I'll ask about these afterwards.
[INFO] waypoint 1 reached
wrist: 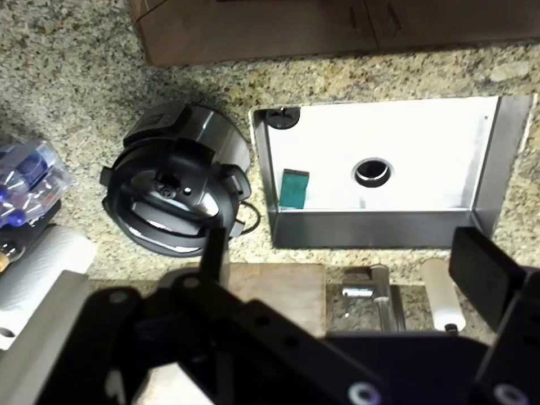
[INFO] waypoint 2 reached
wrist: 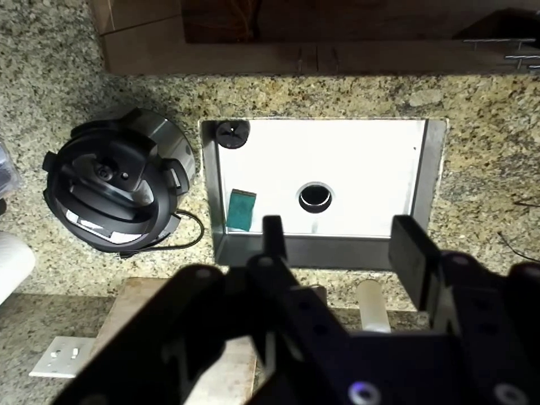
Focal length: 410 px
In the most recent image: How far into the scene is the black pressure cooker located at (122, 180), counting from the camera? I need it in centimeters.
~68.1 cm
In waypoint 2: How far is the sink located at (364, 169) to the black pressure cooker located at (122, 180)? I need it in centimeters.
~62.7 cm
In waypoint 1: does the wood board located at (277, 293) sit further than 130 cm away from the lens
nope
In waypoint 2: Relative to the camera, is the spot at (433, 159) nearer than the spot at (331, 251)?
yep
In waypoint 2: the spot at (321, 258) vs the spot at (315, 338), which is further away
the spot at (321, 258)
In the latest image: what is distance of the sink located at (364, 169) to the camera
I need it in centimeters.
~107.1 cm
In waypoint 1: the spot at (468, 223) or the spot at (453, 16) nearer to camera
the spot at (453, 16)
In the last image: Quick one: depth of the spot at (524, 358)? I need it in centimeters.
~7.8 cm
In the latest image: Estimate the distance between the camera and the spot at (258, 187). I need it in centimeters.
~111.1 cm
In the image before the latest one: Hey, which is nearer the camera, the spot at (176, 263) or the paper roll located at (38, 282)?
the paper roll located at (38, 282)
